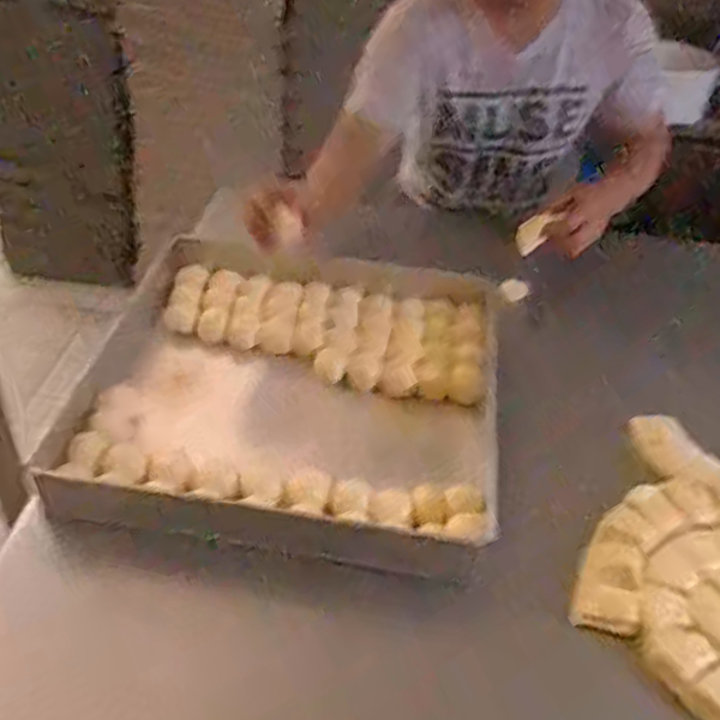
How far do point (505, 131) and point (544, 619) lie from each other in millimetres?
752

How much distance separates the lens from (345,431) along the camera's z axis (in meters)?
0.871

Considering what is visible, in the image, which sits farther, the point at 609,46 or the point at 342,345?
the point at 609,46

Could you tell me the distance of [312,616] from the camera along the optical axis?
637mm

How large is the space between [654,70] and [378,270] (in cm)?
52.9

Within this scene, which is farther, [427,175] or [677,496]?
[427,175]

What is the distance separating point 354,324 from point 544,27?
0.510 metres

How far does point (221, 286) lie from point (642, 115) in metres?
0.705

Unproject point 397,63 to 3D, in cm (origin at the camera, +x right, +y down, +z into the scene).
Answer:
(5.4, -42.5, 107.5)

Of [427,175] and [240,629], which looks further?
[427,175]

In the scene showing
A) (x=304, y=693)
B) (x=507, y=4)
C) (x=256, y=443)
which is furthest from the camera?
(x=507, y=4)

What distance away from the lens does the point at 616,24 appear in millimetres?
1062

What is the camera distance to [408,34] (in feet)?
3.439

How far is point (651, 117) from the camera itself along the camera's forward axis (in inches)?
45.95

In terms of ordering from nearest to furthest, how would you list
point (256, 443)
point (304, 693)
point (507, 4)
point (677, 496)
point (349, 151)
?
point (304, 693) < point (677, 496) < point (256, 443) < point (507, 4) < point (349, 151)

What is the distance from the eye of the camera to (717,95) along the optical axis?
114.4 centimetres

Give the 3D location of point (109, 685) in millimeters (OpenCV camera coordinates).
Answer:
(-189, 246, 587)

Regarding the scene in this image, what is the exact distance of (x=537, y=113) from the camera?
3.683 ft

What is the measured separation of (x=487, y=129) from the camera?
1142mm

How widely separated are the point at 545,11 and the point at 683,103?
0.955ft

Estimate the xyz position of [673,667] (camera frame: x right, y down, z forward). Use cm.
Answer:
(25.5, 25.0, 63.3)

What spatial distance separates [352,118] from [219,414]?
0.516m

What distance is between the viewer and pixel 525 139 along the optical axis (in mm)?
1154
